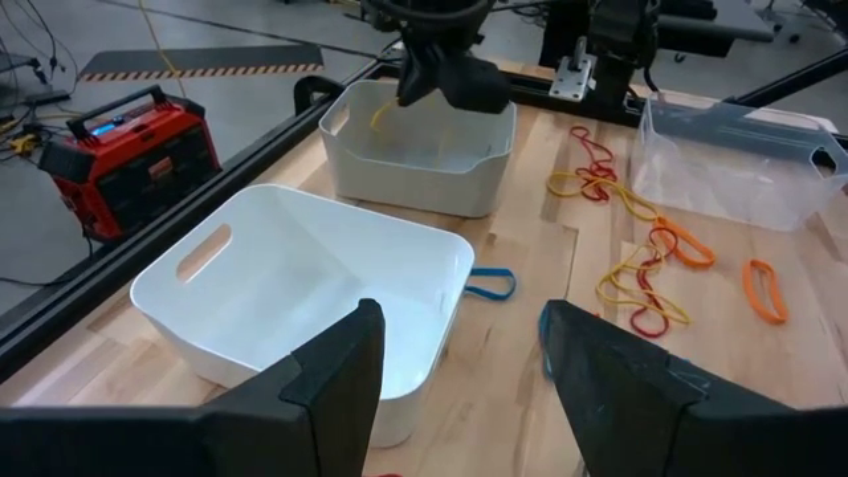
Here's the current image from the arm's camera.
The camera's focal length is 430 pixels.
Query: How far laterally do the gripper fingers have to travel to be aligned with the white basket at column 305, row 297, in inches? No need to be exact.
Result: left: 5
Query: How far does the TCP still need to travel forward to reach the level of the white basket at column 305, row 297, in inches? No need to be exact. Digits only.
Result: 9
